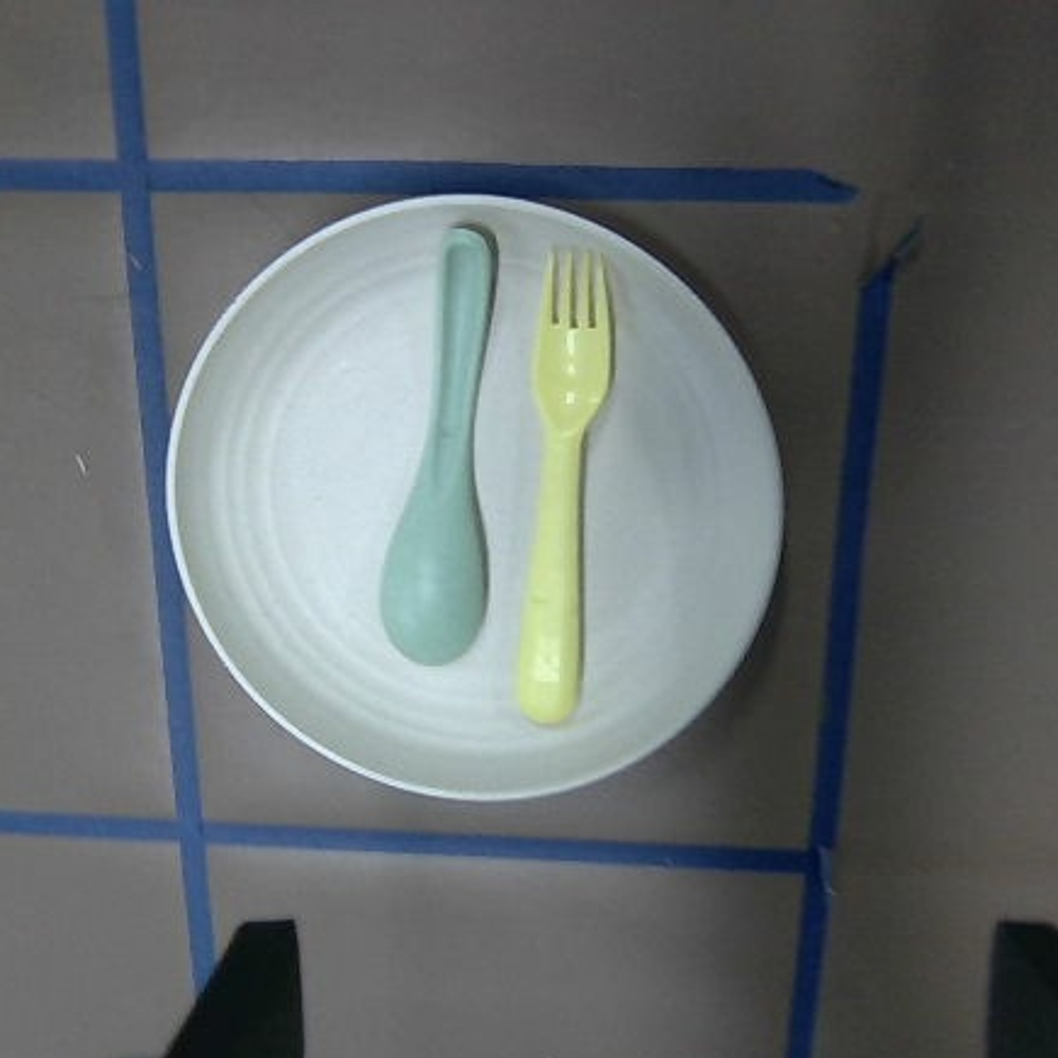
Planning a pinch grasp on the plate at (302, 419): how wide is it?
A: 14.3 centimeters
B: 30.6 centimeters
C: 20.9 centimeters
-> C
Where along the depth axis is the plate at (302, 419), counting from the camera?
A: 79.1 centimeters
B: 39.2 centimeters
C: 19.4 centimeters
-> B
